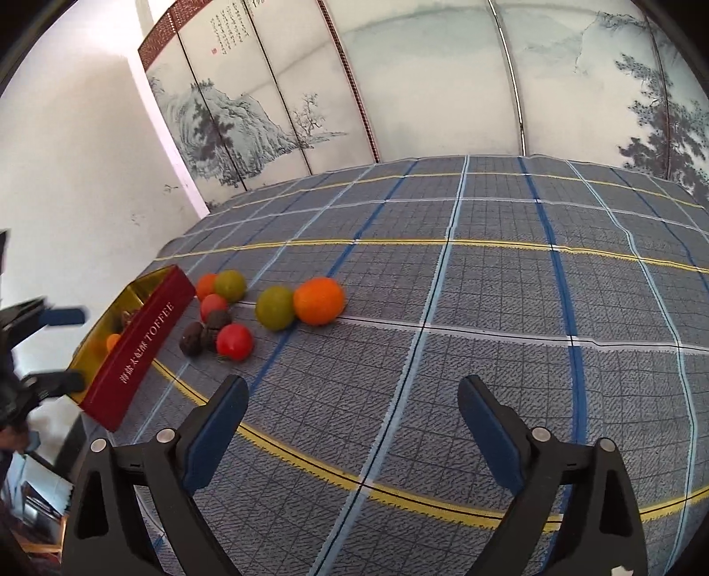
The surface at 523,281 or the rectangular tin at 142,341, farther from camera?
I think the rectangular tin at 142,341.
What's the depth to the woven plaid tablecloth at 488,310? Report lengths in inches. No need to be exact.
Depth: 7 inches.
The surface at 435,389 is it farther from camera than the surface at 477,485?
yes
Please tell me the depth of the surface at 208,439 as seen from the camera. Report lengths in inches. No need to be exact.
Maybe 3 inches.
Which one is more in the foreground, the surface at 318,103 or the surface at 261,184?
The closer one is the surface at 318,103.
How far from the camera would you say the surface at 477,348 is? Report lengths in inches. No need to be exact.
That's 6 inches.
Distance of the rectangular tin at 142,341 relative to the woven plaid tablecloth at 488,310? Report lengths in inches. No need to be exact.
Looks like 14 inches.
Work out how far the surface at 261,184 is from the surface at 208,439. Report lengths in inches. No need to be exact.
My estimate is 62 inches.
